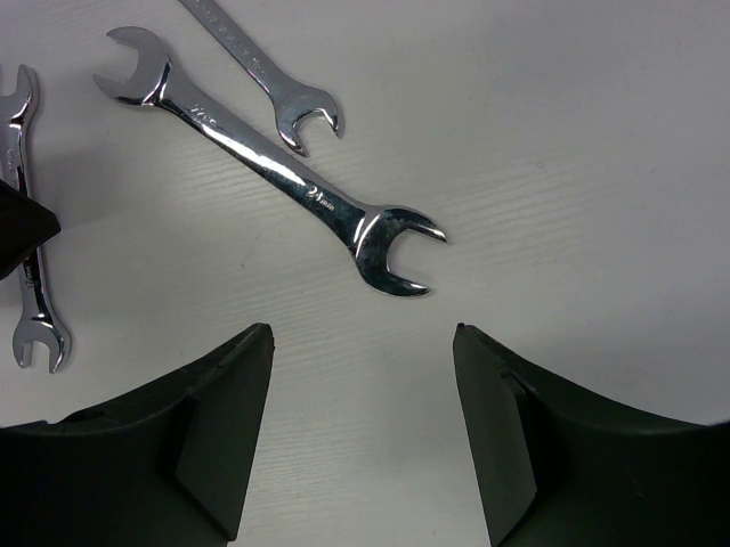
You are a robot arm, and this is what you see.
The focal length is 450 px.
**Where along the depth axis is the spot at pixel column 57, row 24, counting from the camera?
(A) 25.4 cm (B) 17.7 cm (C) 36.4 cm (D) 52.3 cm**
(A) 25.4 cm

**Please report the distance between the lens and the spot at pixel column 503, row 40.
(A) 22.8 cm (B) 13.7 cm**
(A) 22.8 cm

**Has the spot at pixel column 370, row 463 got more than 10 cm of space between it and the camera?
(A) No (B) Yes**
(B) Yes

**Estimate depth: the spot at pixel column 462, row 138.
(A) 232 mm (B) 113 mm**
(A) 232 mm

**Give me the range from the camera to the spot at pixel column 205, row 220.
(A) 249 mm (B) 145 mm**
(A) 249 mm

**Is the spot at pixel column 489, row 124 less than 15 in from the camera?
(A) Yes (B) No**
(A) Yes

